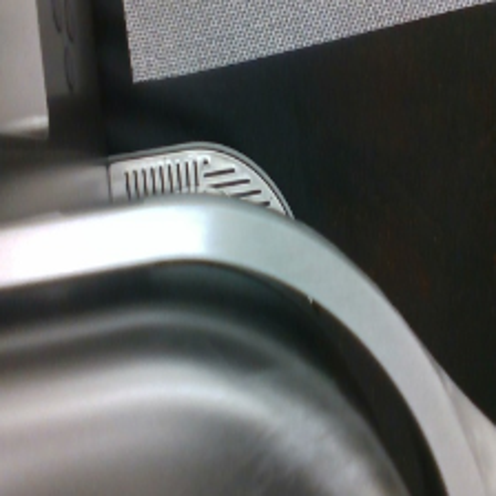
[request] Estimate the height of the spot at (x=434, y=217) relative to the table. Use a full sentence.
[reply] Relative to the table, the height of the spot at (x=434, y=217) is 0.0cm.
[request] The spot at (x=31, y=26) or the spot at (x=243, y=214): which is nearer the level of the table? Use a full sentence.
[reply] Of the spot at (x=31, y=26) and the spot at (x=243, y=214), the spot at (x=31, y=26) is lower.
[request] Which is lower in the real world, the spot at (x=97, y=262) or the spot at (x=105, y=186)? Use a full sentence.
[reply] The one that's lower is the spot at (x=105, y=186).
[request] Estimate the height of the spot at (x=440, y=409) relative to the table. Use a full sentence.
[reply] Measured up from the table, the spot at (x=440, y=409) is at 29.6cm.
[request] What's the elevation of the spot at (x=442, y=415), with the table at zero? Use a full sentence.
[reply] The spot at (x=442, y=415) is 29.5cm above the table.
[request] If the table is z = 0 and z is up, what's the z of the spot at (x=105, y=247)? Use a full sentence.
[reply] Relative to the table, the height of the spot at (x=105, y=247) is 28.8cm.
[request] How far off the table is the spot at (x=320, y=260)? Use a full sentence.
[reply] Measured up from the table, the spot at (x=320, y=260) is at 29.5cm.
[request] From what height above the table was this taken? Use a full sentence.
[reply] The lens's height over the table is 38.7cm.
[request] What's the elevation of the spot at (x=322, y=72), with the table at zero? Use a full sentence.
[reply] Relative to the table, the height of the spot at (x=322, y=72) is 0.0cm.
